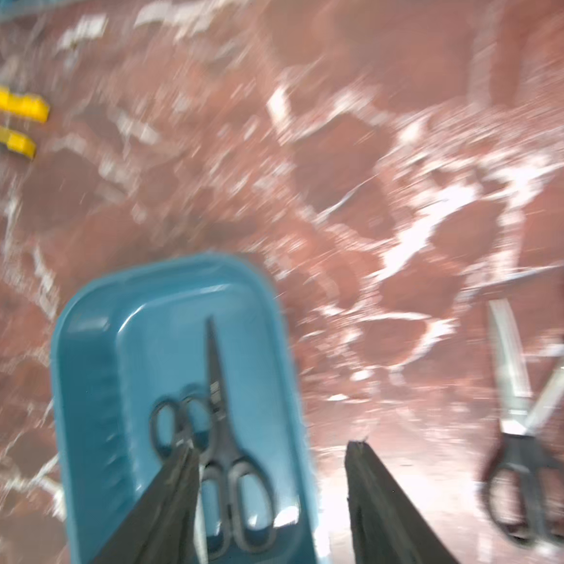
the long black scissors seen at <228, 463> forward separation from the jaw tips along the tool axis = 10.9 cm
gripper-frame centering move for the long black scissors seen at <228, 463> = left 3.5 cm; down 16.4 cm
